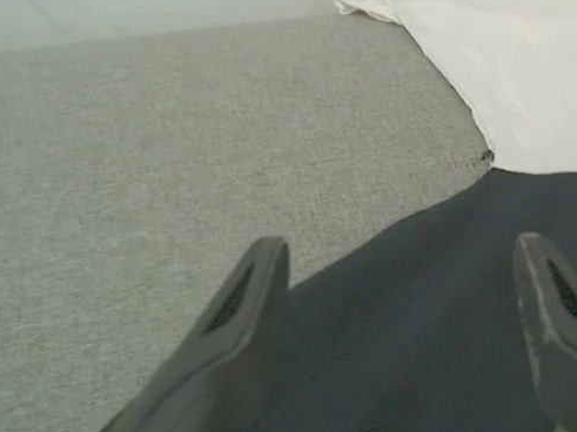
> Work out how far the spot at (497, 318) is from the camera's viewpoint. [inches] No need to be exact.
8 in
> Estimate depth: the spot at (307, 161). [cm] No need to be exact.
27 cm
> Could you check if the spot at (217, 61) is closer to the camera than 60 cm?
yes
